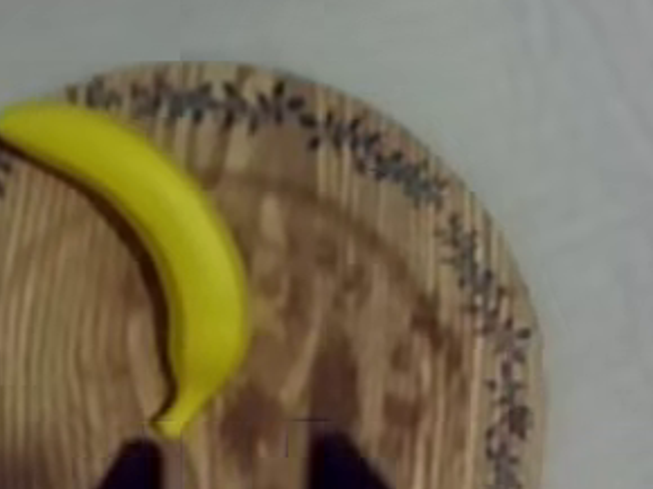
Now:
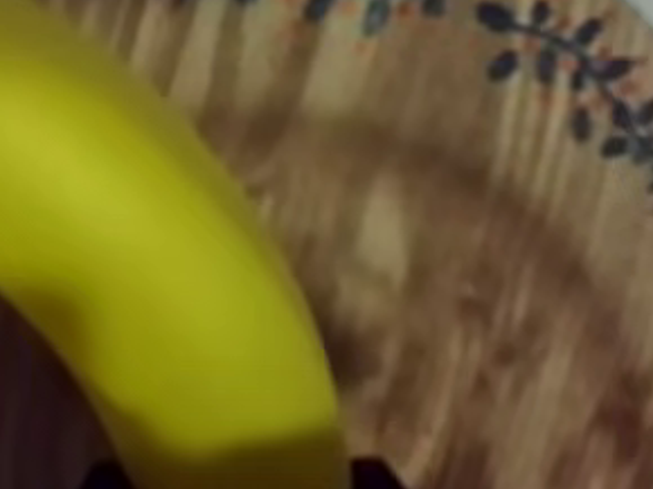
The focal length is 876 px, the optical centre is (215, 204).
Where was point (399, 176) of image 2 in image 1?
[275, 196]
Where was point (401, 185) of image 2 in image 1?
[277, 200]
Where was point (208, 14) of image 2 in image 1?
[181, 128]
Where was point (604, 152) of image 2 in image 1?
[376, 177]
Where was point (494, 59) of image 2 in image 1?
[310, 140]
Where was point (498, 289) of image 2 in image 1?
[335, 250]
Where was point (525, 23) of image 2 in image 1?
[323, 123]
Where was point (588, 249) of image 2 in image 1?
[379, 226]
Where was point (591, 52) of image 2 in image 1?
[358, 132]
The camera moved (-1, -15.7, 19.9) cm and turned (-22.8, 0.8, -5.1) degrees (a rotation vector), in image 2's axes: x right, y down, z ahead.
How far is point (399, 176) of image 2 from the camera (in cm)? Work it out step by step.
Same point in image 1: (275, 196)
Lens distortion: small
With the camera's turn undone = (275, 196) rotated by (22.8, -0.8, 5.1) degrees = (284, -167)
Parallax in y = -167 - 176 = -343 px
Pixels from centre = -167 - 204 = -371 px
Depth = (focal length × move down - pixels from centre × move ahead) / parallax = (876 × (-15.7) - (-371) × 19.9) / (-343) = (-13753.2 - (-7382.9)) / (-343) = -6370.3 / (-343) = 18.6 cm
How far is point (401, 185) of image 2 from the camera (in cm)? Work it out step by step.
Same point in image 1: (277, 200)
Lens distortion: small
With the camera's turn undone = (277, 200) rotated by (22.8, -0.8, 5.1) degrees = (286, -163)
Parallax in y = -163 - 185 = -348 px
Pixels from centre = -163 - 204 = -367 px
Depth = (focal length × move down - pixels from centre × move ahead) / parallax = (876 × (-15.7) - (-367) × 19.9) / (-348) = (-13753.2 - (-7303.3)) / (-348) = -6449.9 / (-348) = 18.5 cm
